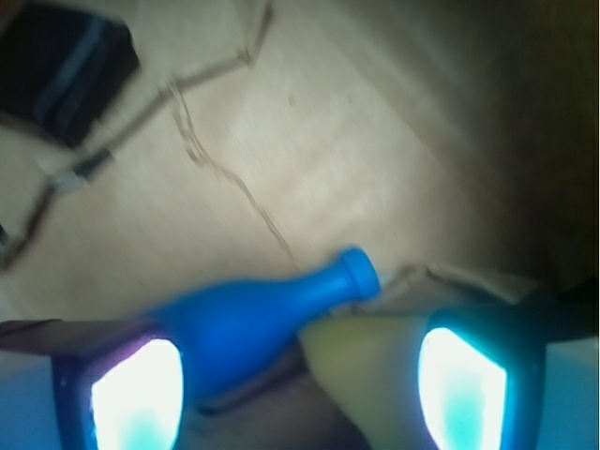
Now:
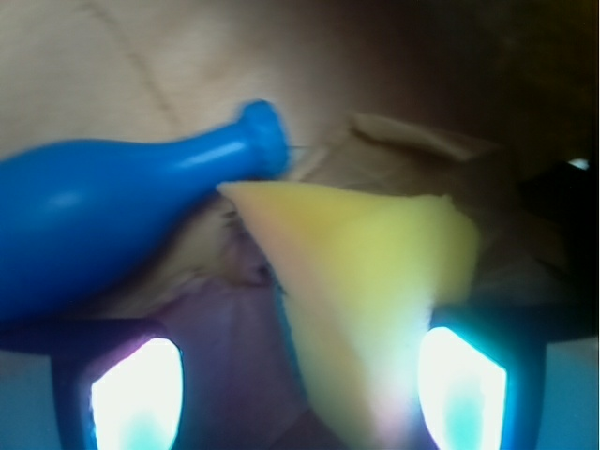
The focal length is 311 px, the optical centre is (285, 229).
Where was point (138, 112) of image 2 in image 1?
[266, 253]
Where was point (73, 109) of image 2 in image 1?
[221, 252]
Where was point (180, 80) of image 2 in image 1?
[294, 229]
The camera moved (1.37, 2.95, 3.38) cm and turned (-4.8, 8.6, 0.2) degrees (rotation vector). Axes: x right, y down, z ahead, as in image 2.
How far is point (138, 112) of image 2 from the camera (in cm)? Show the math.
Match in image 1: (266, 253)
Lens distortion: small
With the camera's turn undone = (266, 253) rotated by (4.8, -8.6, -0.2) degrees = (218, 227)
Parallax in y = 227 - 112 = 115 px
Pixels from centre = 227 - 229 = -2 px
Depth = (focal length * move down - pixels from centre * move ahead) / parallax = (311 * 2.95 - (-2) * 3.38) / 115 = (917.45 - (-6.76)) / 115 = 924.21 / 115 = 8.0 cm
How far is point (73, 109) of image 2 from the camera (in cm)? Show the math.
Match in image 1: (221, 252)
Lens distortion: too large to triangulate
Estimated depth ~ 7.4 cm
